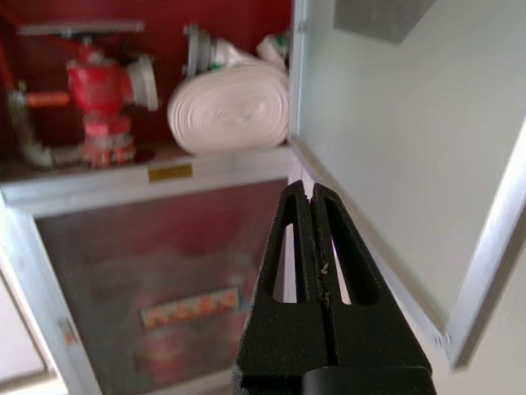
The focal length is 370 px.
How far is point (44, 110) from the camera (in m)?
0.778
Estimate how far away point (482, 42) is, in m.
0.340
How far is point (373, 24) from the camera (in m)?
0.506
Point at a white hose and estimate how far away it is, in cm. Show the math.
Position in the image: (227, 105)
Edge pixels: (167, 113), (288, 101)
Span in pixels = √((288 - 167)² + (113 - 101)²) = 122 px
True span ≈ 27.6 cm
Depth = focal length · true span / span in pixels = 370 · 27.6 / 122 = 83.7 cm
